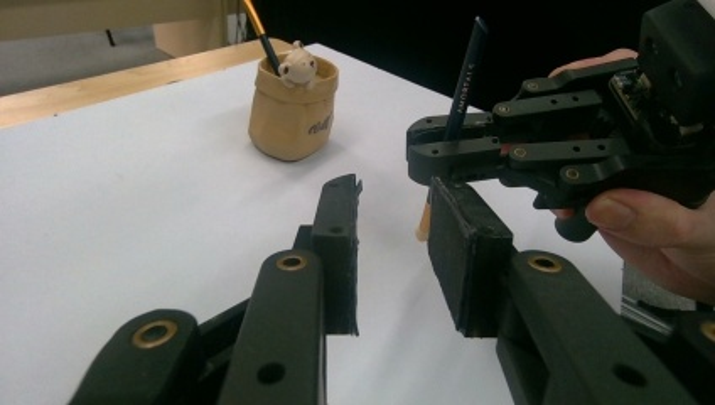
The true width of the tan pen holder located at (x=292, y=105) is 7.3 cm.
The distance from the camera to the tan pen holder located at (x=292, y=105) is 31.5 cm.
